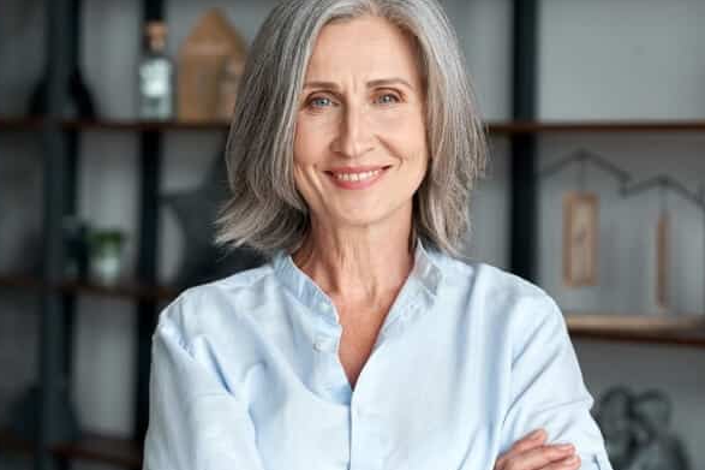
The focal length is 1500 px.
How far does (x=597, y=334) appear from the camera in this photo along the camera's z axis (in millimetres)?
3661

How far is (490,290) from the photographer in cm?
184

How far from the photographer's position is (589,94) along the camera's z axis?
3.97 meters

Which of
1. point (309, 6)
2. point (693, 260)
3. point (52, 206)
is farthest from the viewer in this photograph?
point (52, 206)

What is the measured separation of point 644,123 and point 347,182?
1983 millimetres

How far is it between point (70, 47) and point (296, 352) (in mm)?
3290

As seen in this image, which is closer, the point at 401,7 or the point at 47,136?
the point at 401,7

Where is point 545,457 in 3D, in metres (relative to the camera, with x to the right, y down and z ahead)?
(0.22, 0.26, 1.72)

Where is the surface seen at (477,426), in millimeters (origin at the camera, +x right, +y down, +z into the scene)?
(146, 224, 1750)

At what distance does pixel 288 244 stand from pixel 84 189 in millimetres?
3164

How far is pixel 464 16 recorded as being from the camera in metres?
4.15

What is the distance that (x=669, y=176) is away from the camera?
3827 millimetres

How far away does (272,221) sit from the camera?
6.16 feet

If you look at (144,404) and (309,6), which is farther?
(144,404)

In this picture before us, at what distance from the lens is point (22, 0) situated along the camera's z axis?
16.2 ft

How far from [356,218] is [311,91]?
16cm

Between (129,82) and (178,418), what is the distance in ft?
10.7

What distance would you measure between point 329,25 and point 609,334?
208cm

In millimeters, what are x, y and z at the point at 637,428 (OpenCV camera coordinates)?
(698, 474, 3659)

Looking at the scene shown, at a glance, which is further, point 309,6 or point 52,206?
point 52,206

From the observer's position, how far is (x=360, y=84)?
1.73 meters

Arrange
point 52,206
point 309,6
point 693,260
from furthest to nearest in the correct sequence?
point 52,206, point 693,260, point 309,6

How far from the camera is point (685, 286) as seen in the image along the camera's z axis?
3.81 metres
